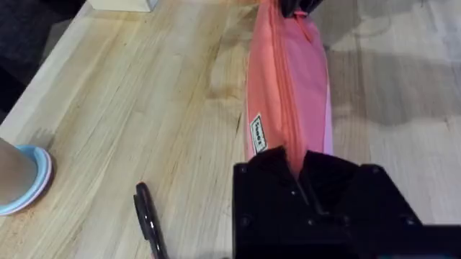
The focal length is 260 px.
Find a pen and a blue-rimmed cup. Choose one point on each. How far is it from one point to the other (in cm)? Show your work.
Pen: pixel (148, 223), depth ≈ 24.6 cm
Blue-rimmed cup: pixel (21, 179), depth ≈ 26.8 cm
Offset in the image plane ≈ 14.1 cm
Depth offset = 26.8 − 24.6 = 2.2 cm
Total distance = √(offset in the image plane² + depth offset²) = √(14.1² + 2.2²) = 14.3 cm
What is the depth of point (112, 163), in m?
0.29
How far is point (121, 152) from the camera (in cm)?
29.9
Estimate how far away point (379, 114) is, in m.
0.28
